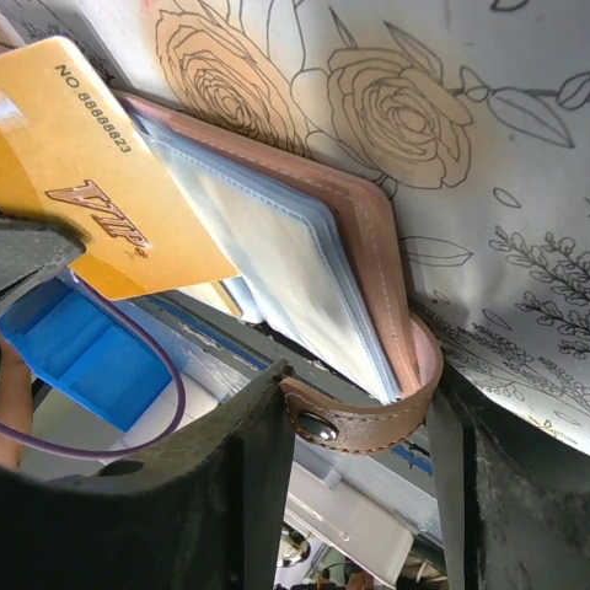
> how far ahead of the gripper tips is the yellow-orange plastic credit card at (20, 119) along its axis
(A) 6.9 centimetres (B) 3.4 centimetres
B
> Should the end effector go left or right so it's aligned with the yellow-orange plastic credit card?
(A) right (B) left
B
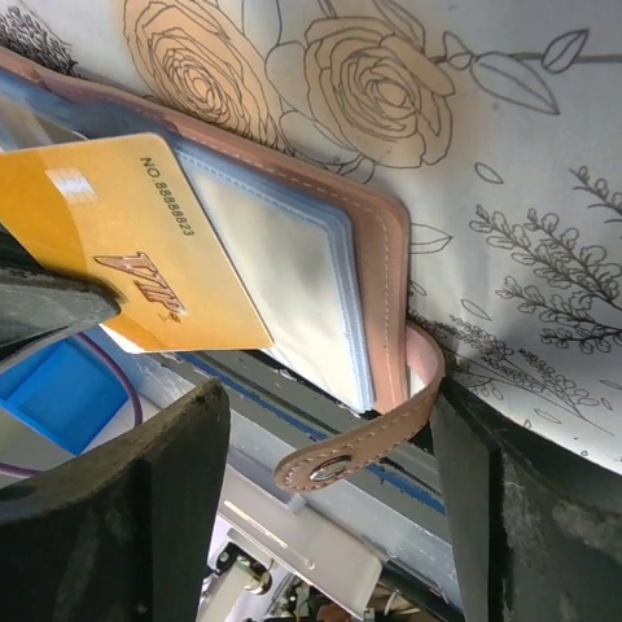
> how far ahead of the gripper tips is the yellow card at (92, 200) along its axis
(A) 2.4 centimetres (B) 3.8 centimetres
A
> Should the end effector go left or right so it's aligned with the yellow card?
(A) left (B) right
A
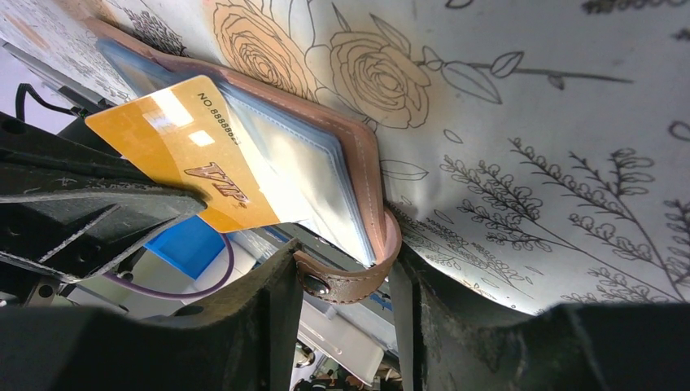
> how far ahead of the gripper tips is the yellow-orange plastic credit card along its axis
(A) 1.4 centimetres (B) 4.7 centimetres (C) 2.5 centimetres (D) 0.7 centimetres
C
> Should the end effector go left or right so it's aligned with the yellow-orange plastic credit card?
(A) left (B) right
A
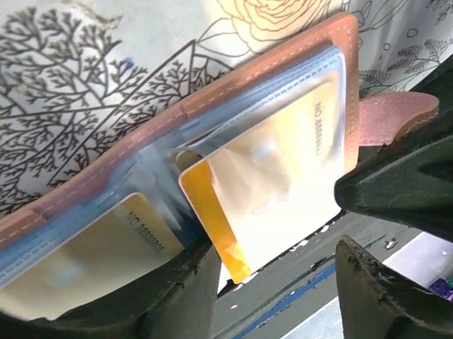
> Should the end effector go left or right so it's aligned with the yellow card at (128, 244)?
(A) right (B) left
B
